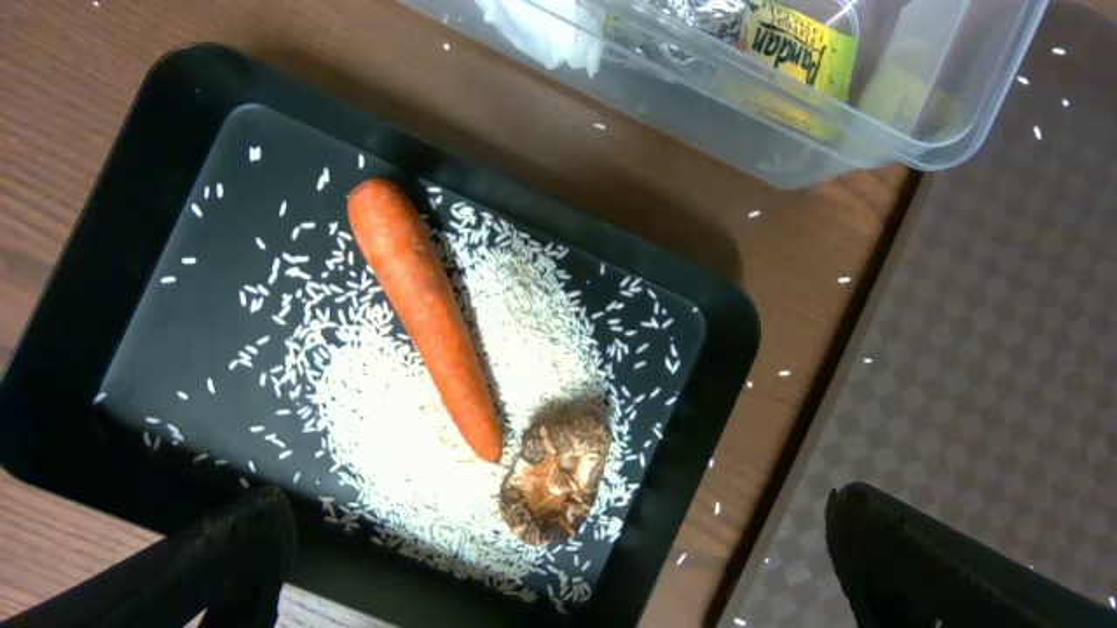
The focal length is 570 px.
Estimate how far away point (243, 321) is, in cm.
25.9
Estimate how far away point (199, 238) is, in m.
0.256
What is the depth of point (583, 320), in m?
0.273
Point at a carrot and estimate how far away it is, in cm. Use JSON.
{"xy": [390, 232], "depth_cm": 23.8}
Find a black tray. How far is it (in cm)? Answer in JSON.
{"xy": [215, 102], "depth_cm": 24.9}
